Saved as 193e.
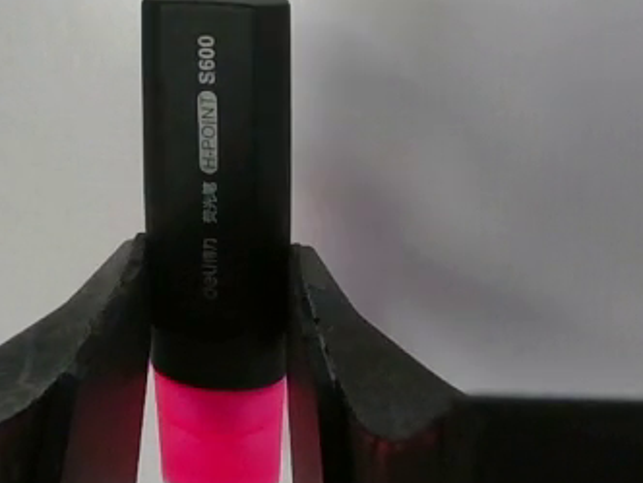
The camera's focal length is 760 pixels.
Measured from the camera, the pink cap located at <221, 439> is 14.2 cm away.
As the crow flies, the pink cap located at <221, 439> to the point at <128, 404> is 3.9 cm.
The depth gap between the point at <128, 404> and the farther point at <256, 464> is 4.1 cm.
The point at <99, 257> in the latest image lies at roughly 19.6 cm from the camera.
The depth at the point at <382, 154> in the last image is 17.5 cm.
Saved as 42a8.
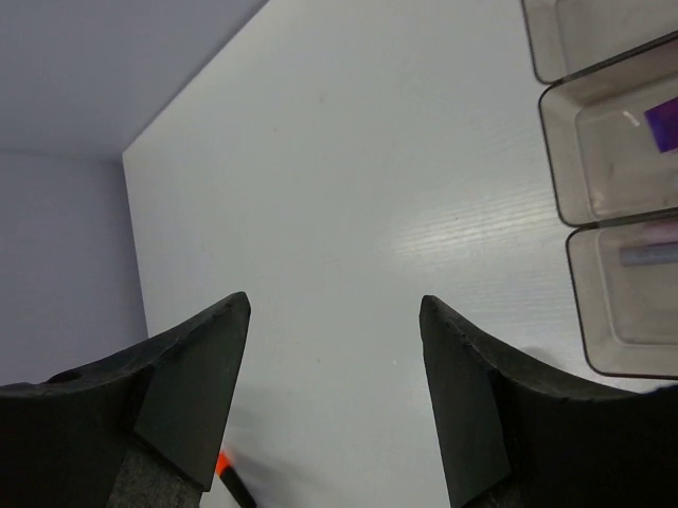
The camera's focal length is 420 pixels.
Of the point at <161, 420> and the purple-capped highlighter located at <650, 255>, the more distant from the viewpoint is the purple-capped highlighter located at <650, 255>.
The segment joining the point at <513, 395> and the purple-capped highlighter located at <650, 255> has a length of 23.5 cm.
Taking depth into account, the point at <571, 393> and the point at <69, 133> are 86.7 cm apart.
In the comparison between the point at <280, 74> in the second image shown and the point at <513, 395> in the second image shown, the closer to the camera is the point at <513, 395> in the second image shown.
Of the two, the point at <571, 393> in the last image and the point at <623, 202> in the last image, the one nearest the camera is the point at <571, 393> in the last image.
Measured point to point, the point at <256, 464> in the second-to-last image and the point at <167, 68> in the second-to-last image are 7.6 cm apart.
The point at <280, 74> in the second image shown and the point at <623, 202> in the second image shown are 36.8 cm apart.
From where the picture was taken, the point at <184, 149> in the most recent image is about 64.2 cm away.
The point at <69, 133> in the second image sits 71.9 cm from the camera.
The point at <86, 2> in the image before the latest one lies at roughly 16.3 cm from the camera.
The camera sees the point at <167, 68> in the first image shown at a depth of 11.7 cm.
